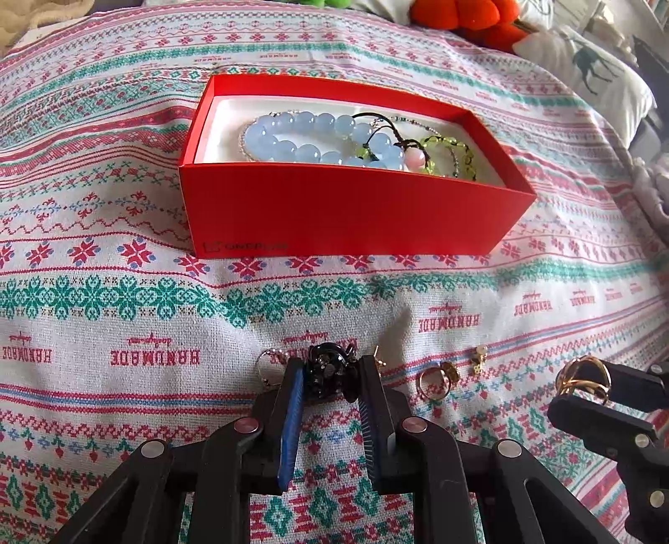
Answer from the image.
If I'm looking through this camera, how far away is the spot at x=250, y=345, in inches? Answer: approx. 4.9 in
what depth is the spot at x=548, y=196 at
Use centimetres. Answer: approx. 24.4 cm
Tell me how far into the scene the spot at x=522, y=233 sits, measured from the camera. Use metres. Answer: approx. 0.207 m
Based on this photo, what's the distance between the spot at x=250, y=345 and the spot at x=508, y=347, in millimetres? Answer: approx. 139 mm
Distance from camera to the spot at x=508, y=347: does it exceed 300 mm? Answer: nope
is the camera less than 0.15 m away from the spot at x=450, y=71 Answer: nope
